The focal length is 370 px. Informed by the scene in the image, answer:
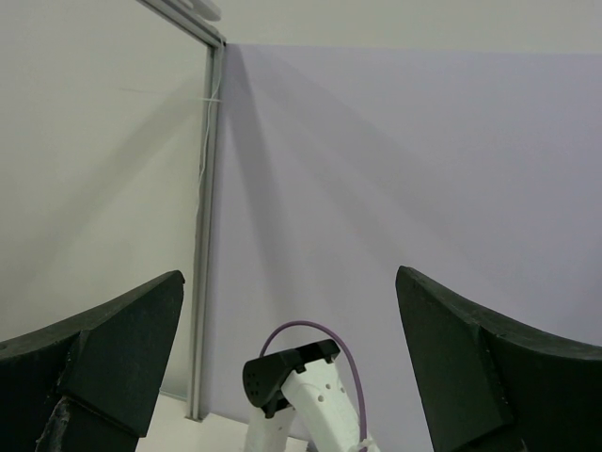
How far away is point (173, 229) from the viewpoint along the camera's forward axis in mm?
991

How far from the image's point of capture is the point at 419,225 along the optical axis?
75.8 centimetres

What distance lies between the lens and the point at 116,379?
0.096 m

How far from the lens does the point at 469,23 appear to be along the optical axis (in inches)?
28.71

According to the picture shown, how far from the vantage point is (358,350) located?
2.726ft

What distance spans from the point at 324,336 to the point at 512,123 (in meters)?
0.586

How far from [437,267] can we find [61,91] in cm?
109.8

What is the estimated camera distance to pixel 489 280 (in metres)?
0.737

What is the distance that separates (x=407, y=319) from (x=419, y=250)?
660 mm

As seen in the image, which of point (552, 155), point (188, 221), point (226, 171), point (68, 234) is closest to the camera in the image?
point (552, 155)

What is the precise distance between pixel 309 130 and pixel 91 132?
0.649 meters

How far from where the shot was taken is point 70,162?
1.057 meters

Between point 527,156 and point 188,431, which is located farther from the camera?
point 188,431

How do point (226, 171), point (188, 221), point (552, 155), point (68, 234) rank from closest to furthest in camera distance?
point (552, 155) < point (226, 171) < point (188, 221) < point (68, 234)

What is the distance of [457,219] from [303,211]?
318 millimetres

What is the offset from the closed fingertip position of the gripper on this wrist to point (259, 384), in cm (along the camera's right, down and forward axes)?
(-5.3, 18.7, 34.1)

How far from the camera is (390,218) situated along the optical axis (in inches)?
30.38

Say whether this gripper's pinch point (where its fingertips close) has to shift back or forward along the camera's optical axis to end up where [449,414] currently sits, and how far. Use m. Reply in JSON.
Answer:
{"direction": "back", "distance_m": 0.051}

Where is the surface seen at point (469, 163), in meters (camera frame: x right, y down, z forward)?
(0.324, -0.127, 0.717)

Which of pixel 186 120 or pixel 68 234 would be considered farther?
pixel 68 234

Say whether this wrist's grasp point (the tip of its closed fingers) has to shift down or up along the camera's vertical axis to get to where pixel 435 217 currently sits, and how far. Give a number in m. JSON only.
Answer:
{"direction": "up", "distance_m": 0.043}

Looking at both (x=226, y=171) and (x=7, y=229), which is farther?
(x=7, y=229)

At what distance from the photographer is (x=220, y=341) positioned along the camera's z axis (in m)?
0.923

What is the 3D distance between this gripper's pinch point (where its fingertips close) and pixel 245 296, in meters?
0.762

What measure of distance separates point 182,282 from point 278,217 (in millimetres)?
688

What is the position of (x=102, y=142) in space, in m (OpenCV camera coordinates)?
(-0.556, -0.238, 1.022)

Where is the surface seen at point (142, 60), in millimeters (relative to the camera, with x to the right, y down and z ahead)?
(-418, -437, 959)
